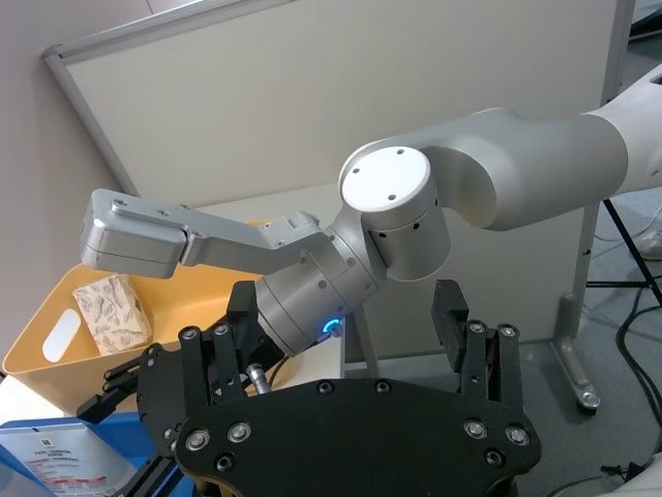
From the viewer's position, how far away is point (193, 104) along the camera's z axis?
0.773 metres

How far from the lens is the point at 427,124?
0.782m

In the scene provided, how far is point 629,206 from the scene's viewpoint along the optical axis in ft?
5.426

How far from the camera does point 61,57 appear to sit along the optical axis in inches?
28.50

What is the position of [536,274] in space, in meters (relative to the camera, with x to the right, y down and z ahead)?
(0.511, 0.063, 1.003)

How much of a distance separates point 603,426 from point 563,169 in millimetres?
1038

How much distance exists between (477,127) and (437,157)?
3.5 centimetres

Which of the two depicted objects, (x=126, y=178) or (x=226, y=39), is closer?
(x=226, y=39)

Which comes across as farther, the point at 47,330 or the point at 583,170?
the point at 47,330

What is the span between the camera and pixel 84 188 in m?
0.816

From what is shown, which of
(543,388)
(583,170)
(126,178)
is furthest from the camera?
(543,388)

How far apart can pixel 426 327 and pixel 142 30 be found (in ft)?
3.114

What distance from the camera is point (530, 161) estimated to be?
0.271m

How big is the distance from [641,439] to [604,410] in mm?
91

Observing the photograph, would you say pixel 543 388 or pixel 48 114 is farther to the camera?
pixel 543 388

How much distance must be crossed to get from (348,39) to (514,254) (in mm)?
614

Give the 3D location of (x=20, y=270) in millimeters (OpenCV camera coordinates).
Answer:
(-527, 36, 685)

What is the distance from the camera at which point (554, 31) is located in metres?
0.675

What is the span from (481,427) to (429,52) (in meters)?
0.722

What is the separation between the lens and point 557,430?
3.384 ft

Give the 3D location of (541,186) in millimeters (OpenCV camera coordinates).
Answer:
(144, -43, 275)

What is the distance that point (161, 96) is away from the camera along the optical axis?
0.767 m

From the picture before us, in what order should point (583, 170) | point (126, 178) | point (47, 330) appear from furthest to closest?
point (126, 178) → point (47, 330) → point (583, 170)
